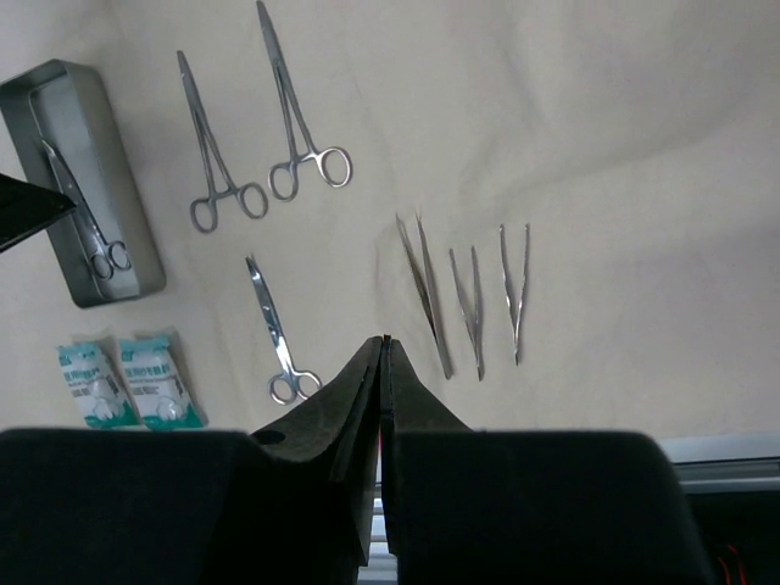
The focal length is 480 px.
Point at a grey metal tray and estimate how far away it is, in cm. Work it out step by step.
Location: (55, 102)
Opposite edges: (39, 66), (128, 298)
Apparent size = sqrt((128 - 39)**2 + (298 - 66)**2) = 248 px
Real size ~ 20.5 cm
Depth = focal length * real size / apparent size = 480 * 20.5 / 248 = 39.7 cm
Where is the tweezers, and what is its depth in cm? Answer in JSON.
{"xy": [423, 277], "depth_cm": 35.6}
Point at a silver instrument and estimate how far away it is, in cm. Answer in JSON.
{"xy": [290, 377], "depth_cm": 41.8}
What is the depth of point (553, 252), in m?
0.32
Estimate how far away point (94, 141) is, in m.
0.39
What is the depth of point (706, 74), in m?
0.27
